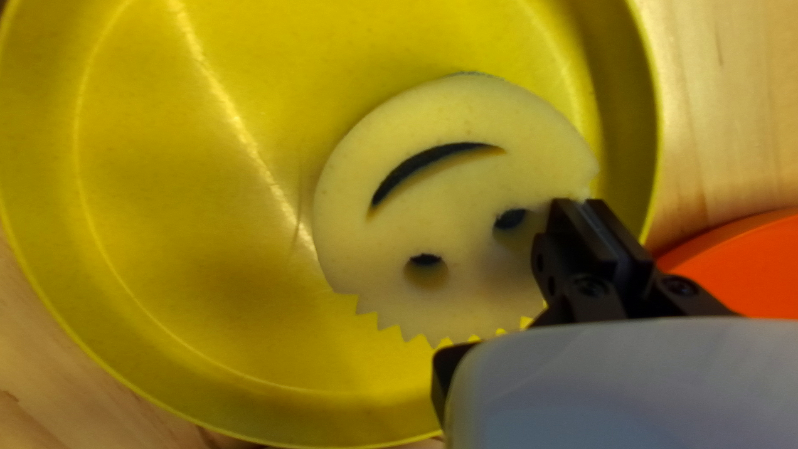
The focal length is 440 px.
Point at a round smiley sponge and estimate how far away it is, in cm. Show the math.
Position in the image: (453, 164)
Opposite edges: (398, 325), (498, 78)
Size in the image = sqrt((498 - 398)^2 + (325 - 78)^2) = 266 px
Real size ≈ 9.6 cm
Depth = focal length * real size / size in the image = 440 * 9.6 / 266 = 15.9 cm
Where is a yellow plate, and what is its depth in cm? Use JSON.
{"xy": [184, 102], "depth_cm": 17.1}
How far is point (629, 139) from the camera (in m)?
0.183
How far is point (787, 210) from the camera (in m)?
0.207
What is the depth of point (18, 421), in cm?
23.1
